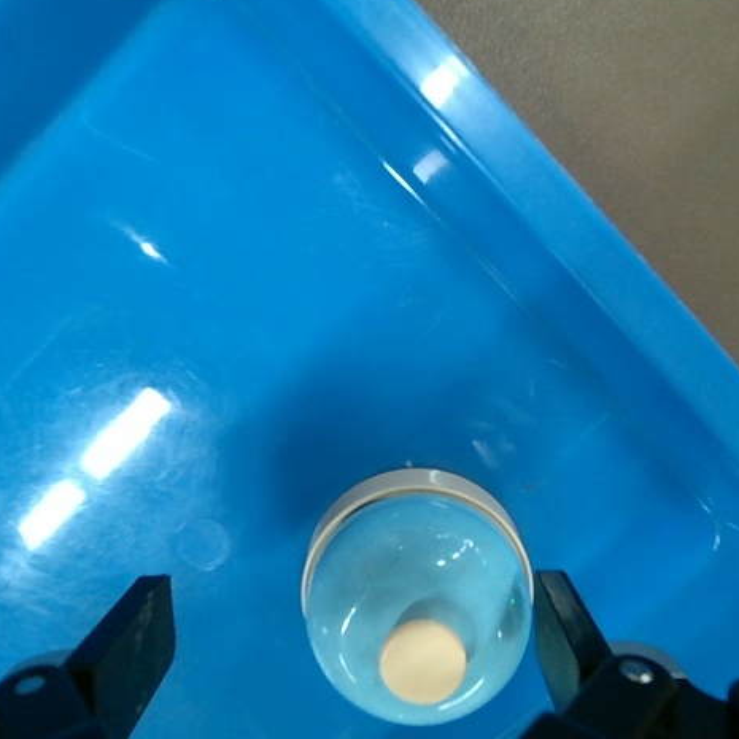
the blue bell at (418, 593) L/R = Right
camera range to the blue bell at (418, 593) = 14 cm
